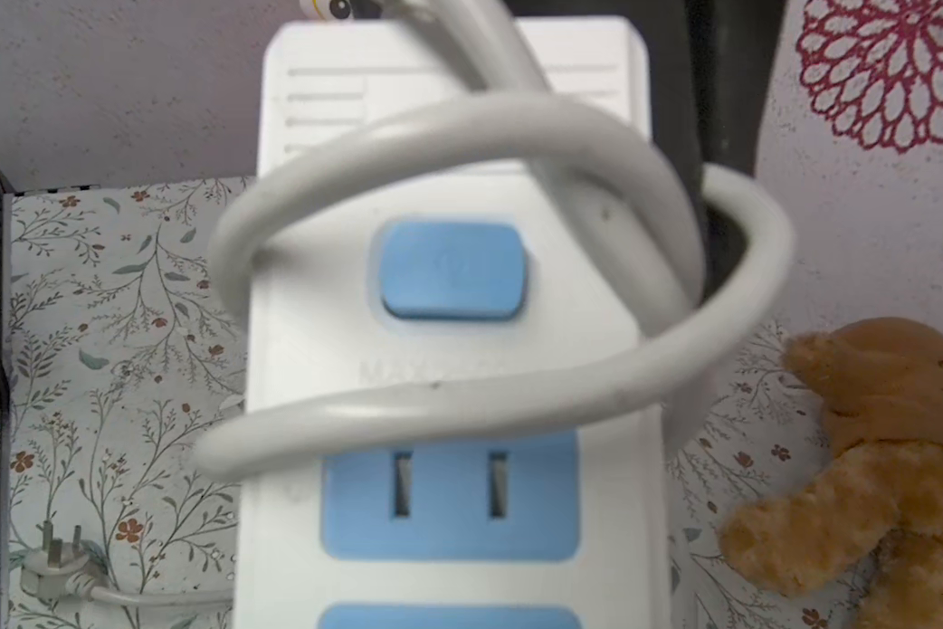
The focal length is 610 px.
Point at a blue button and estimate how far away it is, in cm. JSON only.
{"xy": [453, 273], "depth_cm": 7.9}
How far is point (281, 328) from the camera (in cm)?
7.8
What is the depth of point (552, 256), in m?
0.081
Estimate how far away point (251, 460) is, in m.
0.074
